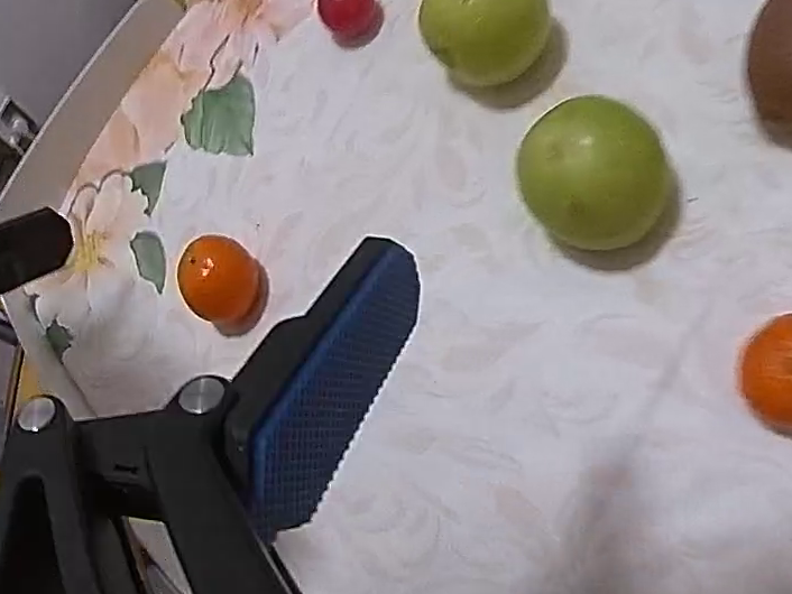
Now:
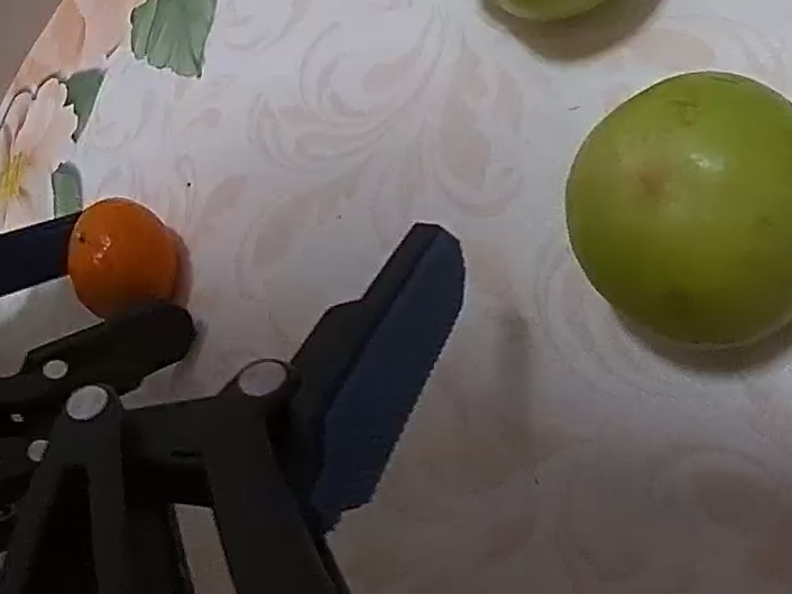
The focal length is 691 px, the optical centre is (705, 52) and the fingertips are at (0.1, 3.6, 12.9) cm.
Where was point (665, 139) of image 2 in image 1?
[561, 127]
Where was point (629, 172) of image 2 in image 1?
[545, 146]
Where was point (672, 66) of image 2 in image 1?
[566, 96]
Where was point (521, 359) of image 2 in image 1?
[498, 282]
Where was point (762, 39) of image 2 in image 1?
[626, 82]
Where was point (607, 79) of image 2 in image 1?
[534, 115]
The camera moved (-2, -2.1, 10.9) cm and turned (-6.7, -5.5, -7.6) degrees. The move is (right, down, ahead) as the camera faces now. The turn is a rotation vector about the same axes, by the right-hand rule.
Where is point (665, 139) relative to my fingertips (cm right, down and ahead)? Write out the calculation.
Same point in image 1: (561, 127)
Lens distortion: small
Corrected for the turn = (561, 127) rotated by (6.7, 5.5, 7.6) degrees = (626, 31)
Disparity in y = 31 - 139 = -108 px
Pixels from centre = 31 - 52 = -21 px
Depth = (focal length · move down - pixels from centre · move ahead) / disparity = (691 · (-2.1) - (-21) · 10.9) / (-108) = (-1451.1 - (-228.9)) / (-108) = -1222.2 / (-108) = 11.3 cm
Right of the camera = (x - centre x) · depth / focal length = (665 - 705) · 11.3 / 691 = -0.7 cm
Down from the camera = (y - centre y) · depth / focal length = (139 - 52) · 11.3 / 691 = 1.4 cm
Offset = (right, down, depth) - fingertips = (-0.7, 1.4, 11.3) - (0.1, 3.6, 12.9) = (-0.8, -2.2, -1.6) cm
Between the fingers? no
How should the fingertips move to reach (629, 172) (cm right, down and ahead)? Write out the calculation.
Same point in image 1: (545, 146)
Lens distortion: small
Corrected for the turn = (545, 146) rotated by (6.7, 5.5, 7.6) degrees = (609, 47)
Disparity in y = 47 - 172 = -125 px
Pixels from centre = 47 - 52 = -5 px
Depth = (focal length · move down - pixels from centre · move ahead) / disparity = (691 · (-2.1) - (-5) · 10.9) / (-125) = (-1451.1 - (-54.5)) / (-125) = -1396.6 / (-125) = 11.2 cm
Right of the camera = (x - centre x) · depth / focal length = (629 - 705) · 11.2 / 691 = -1.2 cm
Down from the camera = (y - centre y) · depth / focal length = (172 - 52) · 11.2 / 691 = 1.9 cm
Offset = (right, down, depth) - fingertips = (-1.2, 1.9, 11.2) - (0.1, 3.6, 12.9) = (-1.3, -1.7, -1.7) cm
Between the fingers? no
